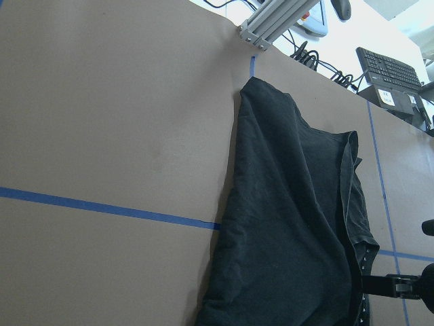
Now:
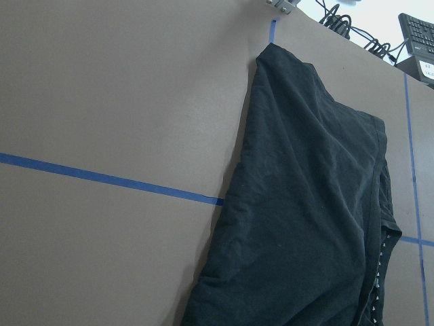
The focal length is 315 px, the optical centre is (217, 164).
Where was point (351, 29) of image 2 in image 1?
[318, 63]
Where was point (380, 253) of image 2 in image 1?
[362, 267]
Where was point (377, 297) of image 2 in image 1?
[364, 309]
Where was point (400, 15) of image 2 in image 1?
[357, 49]
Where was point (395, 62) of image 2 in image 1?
[356, 91]
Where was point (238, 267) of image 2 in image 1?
[239, 288]
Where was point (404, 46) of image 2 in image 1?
[363, 76]
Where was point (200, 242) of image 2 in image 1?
[201, 267]
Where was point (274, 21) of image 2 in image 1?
[253, 57]
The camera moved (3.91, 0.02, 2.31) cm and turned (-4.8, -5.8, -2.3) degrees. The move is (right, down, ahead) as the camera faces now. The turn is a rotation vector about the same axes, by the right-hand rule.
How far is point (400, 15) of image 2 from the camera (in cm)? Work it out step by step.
In image 1: (357, 49)
Lens distortion: small
Corrected for the turn = (357, 49) rotated by (4.8, 5.8, 2.3) degrees = (409, 18)
Disparity in x = 409 - 400 = 9 px, too small to triangulate
Depth by eye ≈ 103.8 cm
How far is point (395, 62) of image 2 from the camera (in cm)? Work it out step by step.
In image 1: (356, 91)
Lens distortion: small
Corrected for the turn = (356, 91) rotated by (4.8, 5.8, 2.3) degrees = (404, 65)
Disparity in x = 404 - 395 = 9 px, too small to triangulate
Depth by eye ≈ 93.4 cm
